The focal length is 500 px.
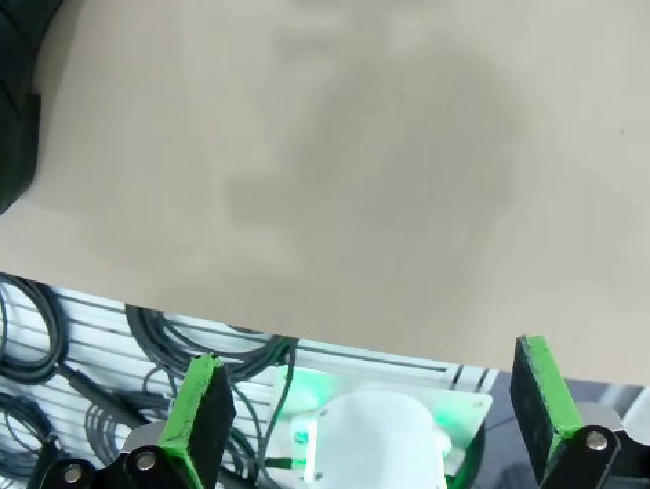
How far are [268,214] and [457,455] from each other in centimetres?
41.7

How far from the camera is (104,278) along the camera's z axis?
1.028 ft

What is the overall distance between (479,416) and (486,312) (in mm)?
279

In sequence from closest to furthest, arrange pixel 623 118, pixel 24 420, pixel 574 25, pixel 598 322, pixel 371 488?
pixel 574 25
pixel 623 118
pixel 598 322
pixel 371 488
pixel 24 420

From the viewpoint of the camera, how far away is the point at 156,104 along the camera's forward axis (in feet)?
0.855

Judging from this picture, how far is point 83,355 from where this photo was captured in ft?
1.749

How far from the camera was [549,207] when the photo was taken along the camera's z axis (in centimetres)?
27.7

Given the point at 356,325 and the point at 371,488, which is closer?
the point at 356,325

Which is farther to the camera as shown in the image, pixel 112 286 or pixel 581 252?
pixel 112 286

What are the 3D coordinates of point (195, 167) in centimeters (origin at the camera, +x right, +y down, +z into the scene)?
(-7.4, -4.3, 27.7)

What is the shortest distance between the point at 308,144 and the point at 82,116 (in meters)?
0.136

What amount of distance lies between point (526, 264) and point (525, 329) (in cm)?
5.1

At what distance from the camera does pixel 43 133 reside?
0.885ft

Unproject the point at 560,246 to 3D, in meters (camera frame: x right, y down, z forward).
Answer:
(0.146, 0.001, 0.287)

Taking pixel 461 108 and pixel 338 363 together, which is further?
pixel 338 363

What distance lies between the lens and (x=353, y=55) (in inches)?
9.67

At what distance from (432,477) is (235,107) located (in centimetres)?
39.7

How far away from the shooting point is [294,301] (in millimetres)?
313

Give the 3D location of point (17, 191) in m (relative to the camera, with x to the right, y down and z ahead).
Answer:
(-0.187, -0.032, 0.263)

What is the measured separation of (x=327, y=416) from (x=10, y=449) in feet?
1.710

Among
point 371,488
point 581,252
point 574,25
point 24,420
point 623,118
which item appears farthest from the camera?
point 24,420

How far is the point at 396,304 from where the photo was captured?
1.018 ft

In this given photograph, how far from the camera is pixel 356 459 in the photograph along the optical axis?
45.6 centimetres
